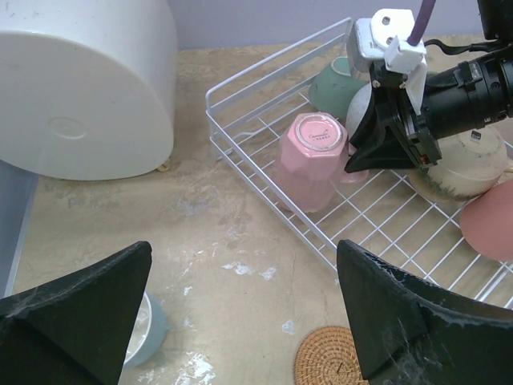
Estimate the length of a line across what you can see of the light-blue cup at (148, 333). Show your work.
Real span ~ 6.1 cm
Edges: (140, 363), (158, 302)
Apparent span = sqrt((158 - 140)**2 + (363 - 302)**2) = 64 px
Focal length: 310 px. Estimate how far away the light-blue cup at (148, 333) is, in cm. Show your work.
Distance from the camera = focal length * real span / apparent span = 310 * 6.1 / 64 = 29.5 cm
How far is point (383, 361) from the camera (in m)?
0.094
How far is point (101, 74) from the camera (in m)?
0.284
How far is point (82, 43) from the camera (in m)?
0.258
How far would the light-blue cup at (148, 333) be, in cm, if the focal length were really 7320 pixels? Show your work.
Distance from the camera = focal length * real span / apparent span = 7320 * 6.1 / 64 = 697.7 cm
